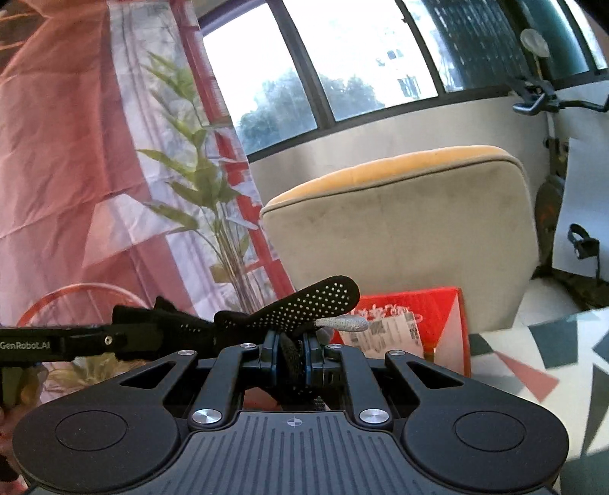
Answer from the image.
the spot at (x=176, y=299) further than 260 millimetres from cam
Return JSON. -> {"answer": true}
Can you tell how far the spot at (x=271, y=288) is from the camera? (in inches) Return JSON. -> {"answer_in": 36.7}
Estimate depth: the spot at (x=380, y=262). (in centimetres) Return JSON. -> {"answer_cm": 39.3}
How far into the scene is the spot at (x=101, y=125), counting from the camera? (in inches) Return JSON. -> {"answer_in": 19.3}
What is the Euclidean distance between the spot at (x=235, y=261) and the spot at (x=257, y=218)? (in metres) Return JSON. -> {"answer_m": 0.179}
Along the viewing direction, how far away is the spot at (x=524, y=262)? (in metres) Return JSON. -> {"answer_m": 0.340}
